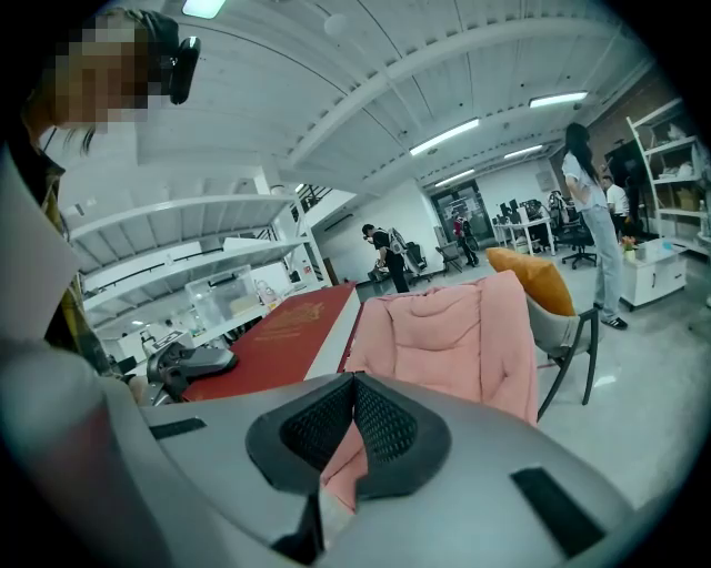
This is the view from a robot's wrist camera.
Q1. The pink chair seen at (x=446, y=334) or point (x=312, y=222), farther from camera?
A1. point (x=312, y=222)

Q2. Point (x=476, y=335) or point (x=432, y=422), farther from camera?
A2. point (x=476, y=335)

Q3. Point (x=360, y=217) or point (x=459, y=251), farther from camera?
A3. point (x=360, y=217)

